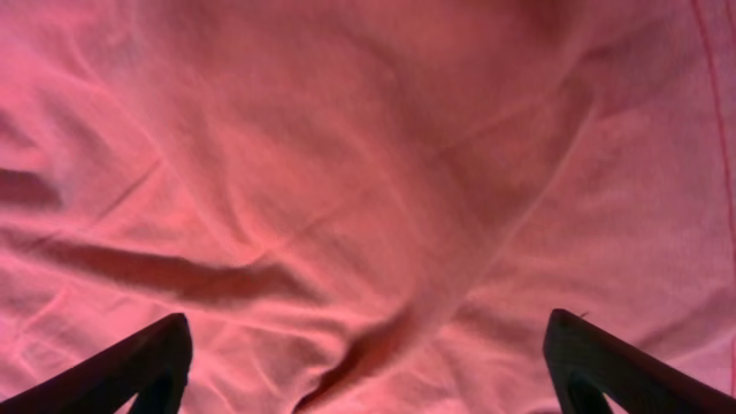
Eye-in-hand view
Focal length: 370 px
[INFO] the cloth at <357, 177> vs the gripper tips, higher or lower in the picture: Higher
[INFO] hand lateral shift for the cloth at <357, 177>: Left 0.3 centimeters
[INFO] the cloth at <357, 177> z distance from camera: 15.2 centimeters
